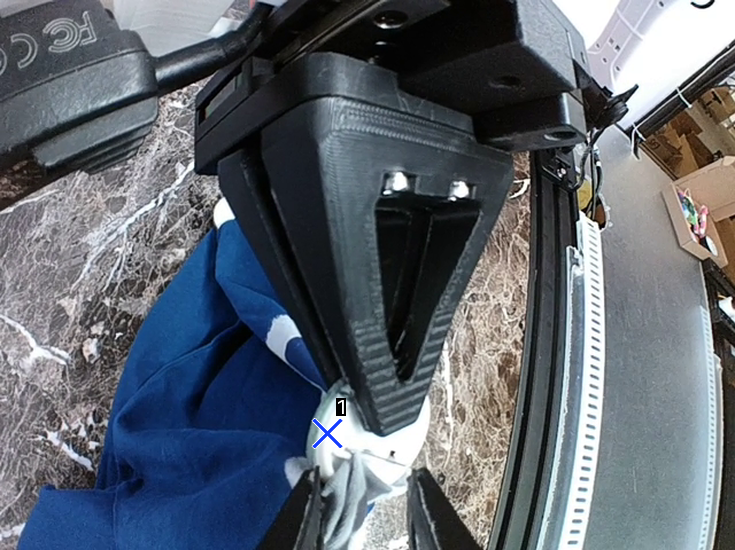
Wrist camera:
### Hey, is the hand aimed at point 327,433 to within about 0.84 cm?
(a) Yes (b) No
b

